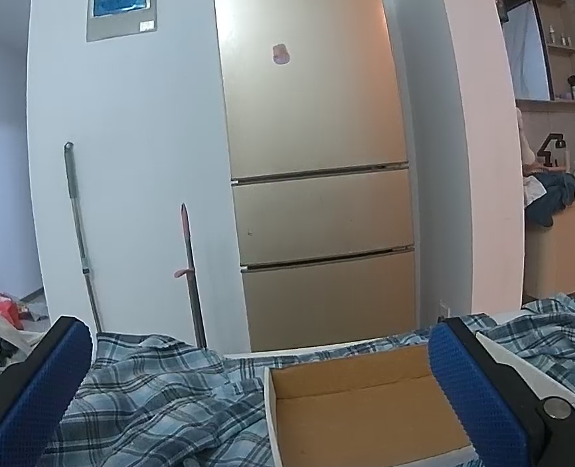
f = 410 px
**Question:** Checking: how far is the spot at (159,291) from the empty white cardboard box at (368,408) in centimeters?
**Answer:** 142.8 centimeters

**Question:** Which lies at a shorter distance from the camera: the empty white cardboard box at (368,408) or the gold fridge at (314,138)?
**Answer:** the empty white cardboard box

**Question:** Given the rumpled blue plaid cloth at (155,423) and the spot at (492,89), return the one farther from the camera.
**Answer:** the spot at (492,89)

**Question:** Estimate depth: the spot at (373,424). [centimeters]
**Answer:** 34.1 centimeters

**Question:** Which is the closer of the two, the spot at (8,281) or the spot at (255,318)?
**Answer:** the spot at (255,318)

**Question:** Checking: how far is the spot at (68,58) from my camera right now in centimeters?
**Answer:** 148.7 centimeters

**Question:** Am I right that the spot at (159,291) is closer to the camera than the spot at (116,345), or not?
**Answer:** no

